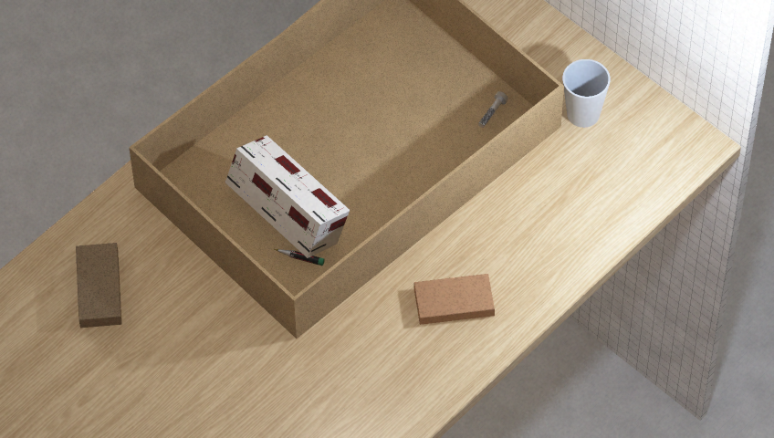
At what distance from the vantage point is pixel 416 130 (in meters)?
5.046

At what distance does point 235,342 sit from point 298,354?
4.09 inches

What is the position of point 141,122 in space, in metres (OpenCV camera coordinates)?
(-0.506, -0.199, 6.205)

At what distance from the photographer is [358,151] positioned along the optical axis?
502.4cm

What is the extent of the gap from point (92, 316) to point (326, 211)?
41.2 centimetres

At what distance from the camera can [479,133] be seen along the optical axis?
5.042 metres

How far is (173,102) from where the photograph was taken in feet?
20.443

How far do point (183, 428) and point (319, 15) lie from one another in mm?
770

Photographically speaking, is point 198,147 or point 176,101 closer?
point 198,147

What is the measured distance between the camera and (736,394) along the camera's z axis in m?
5.851

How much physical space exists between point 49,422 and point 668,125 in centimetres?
115.3

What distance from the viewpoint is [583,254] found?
16.130 feet

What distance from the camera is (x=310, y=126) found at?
5.052 m

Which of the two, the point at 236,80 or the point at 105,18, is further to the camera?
the point at 105,18

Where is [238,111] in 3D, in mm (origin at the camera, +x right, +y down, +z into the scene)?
(-250, -181, 5069)

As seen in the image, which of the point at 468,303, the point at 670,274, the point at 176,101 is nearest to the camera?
the point at 468,303

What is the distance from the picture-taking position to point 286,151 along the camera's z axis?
5.026 metres
